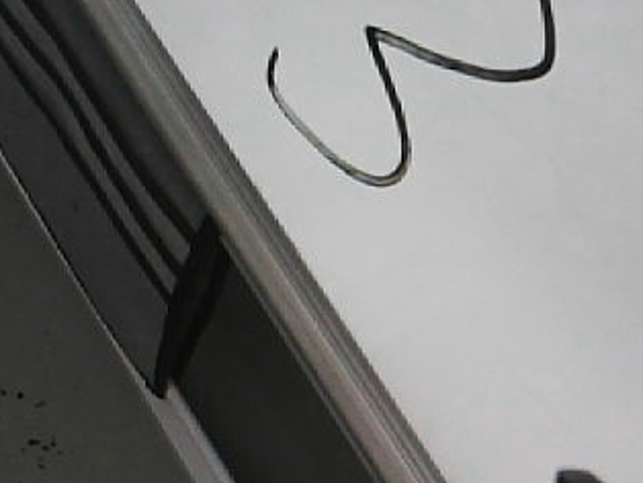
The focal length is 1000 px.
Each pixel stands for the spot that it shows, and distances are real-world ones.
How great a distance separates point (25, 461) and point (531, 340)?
0.929 metres

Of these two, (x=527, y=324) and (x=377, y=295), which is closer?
(x=527, y=324)

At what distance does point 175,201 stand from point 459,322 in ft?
0.717

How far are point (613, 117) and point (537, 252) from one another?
4.5 centimetres

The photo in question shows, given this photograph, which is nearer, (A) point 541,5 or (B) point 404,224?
(A) point 541,5

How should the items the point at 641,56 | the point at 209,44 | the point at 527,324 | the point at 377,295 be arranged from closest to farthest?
the point at 641,56 < the point at 527,324 < the point at 377,295 < the point at 209,44

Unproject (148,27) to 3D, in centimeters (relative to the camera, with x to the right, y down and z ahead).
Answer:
(-6.2, -7.7, 36.9)

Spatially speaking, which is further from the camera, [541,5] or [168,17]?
[168,17]

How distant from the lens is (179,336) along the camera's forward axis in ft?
1.957

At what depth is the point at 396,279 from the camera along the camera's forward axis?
0.325m

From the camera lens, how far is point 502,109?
29.8 cm

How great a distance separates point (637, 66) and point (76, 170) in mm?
401

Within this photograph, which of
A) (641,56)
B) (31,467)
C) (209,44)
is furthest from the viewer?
(31,467)

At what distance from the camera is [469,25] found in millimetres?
301

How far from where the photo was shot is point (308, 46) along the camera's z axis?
333 mm

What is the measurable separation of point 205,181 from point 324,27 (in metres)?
0.071

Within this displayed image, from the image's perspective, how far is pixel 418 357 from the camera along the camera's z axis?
32.4 centimetres

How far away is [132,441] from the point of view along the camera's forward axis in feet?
3.790

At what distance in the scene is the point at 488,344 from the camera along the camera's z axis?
30.9cm

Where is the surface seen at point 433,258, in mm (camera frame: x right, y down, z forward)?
(36, 6, 317)

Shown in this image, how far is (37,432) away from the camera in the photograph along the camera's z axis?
44.61 inches

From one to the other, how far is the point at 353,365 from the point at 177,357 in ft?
1.010

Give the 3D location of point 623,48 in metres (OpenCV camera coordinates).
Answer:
(0.083, -0.053, 0.276)
